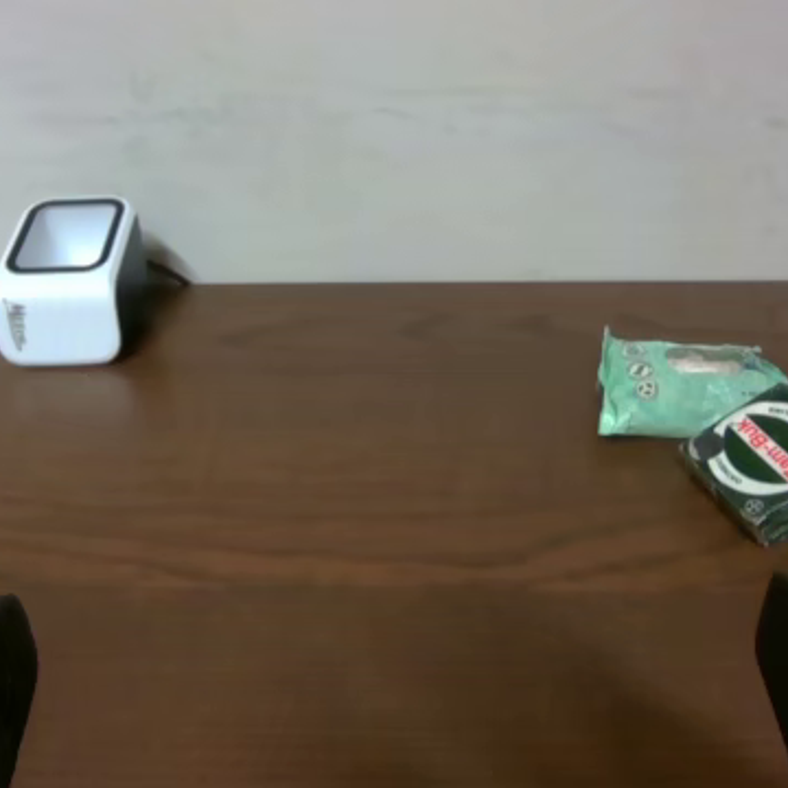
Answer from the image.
Aligning the TCP with the round label at (773, 456) requires a shift to the right.
The arm's lateral step to align the jaws with the green pouch at (673, 384) is 7in right.
The axial distance from the jaws to the green pouch at (673, 384) is 12in.
